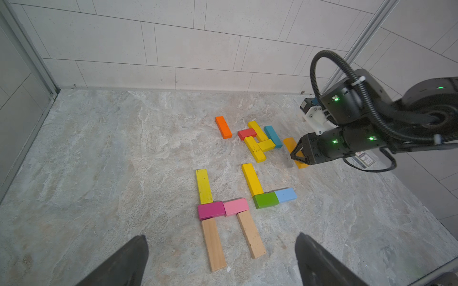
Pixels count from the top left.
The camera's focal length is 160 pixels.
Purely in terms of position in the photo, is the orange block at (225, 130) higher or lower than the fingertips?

higher

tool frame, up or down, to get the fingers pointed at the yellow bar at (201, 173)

down

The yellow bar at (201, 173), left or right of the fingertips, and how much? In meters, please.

0.054 to the left

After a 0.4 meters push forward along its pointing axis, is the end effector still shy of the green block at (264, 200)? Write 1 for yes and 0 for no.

0

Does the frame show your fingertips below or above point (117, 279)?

above

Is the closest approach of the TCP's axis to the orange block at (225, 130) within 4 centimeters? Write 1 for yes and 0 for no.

0

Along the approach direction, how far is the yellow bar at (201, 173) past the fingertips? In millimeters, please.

273

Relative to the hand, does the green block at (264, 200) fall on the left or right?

right

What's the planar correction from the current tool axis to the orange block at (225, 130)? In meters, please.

0.008 to the right / 0.093 down

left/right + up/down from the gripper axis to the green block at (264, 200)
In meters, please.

0.105 to the right / 0.194 down

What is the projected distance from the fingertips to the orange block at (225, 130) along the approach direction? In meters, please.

0.424

